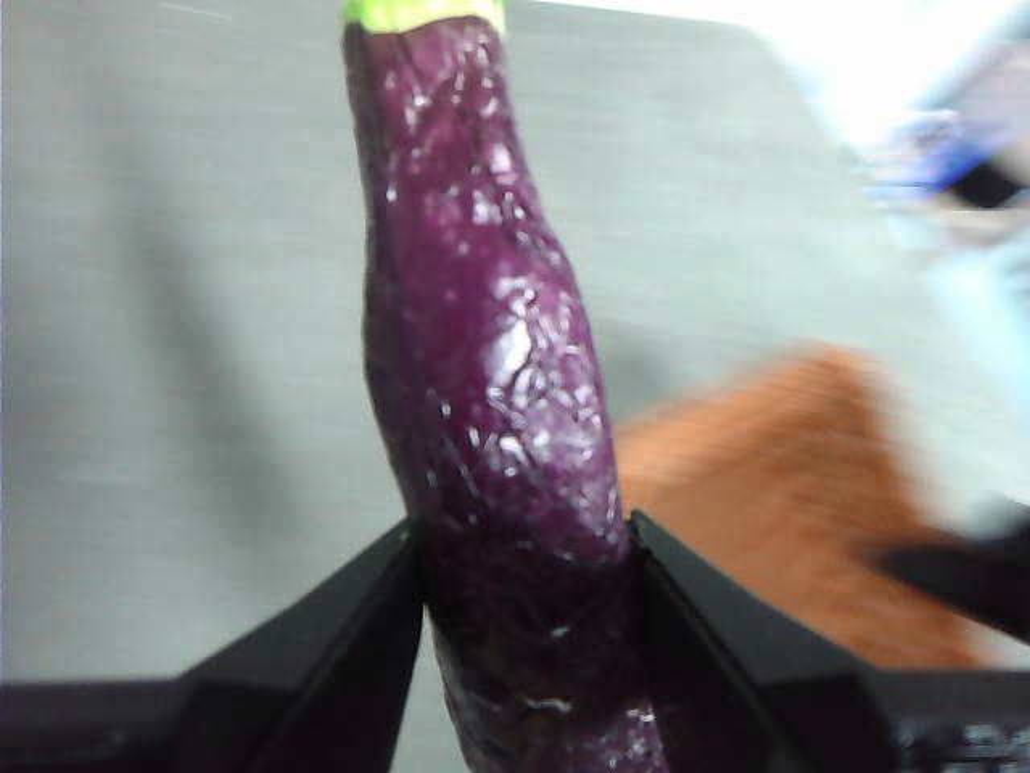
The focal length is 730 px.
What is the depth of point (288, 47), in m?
0.541
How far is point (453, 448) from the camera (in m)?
0.098
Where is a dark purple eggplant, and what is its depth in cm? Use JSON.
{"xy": [480, 361], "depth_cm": 9.7}
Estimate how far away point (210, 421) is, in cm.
38.3
